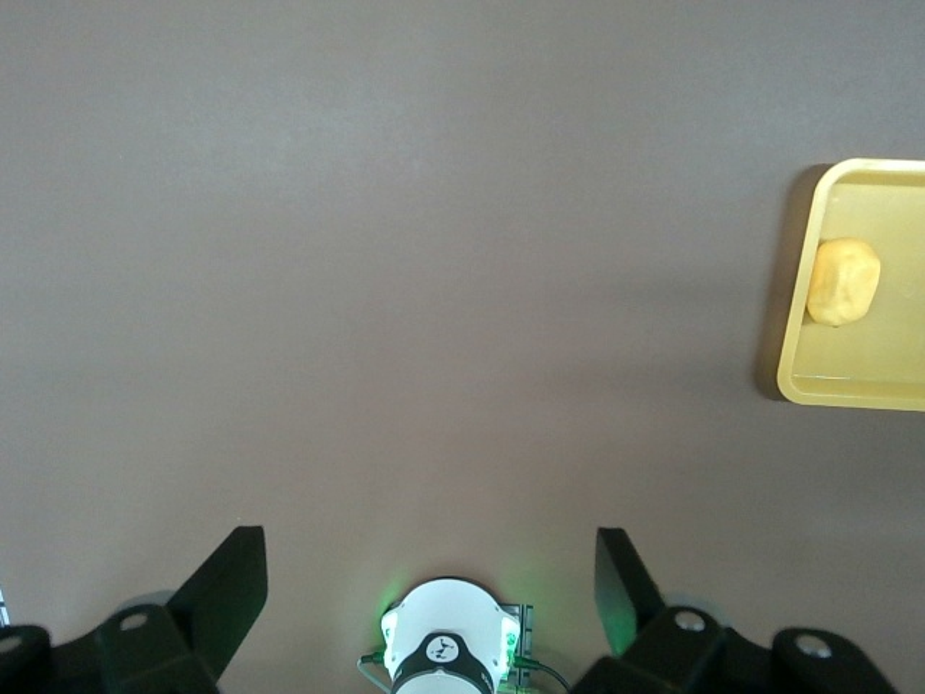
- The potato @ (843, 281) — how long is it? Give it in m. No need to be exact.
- 0.09 m
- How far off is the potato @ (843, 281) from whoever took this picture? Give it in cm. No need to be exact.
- 57 cm
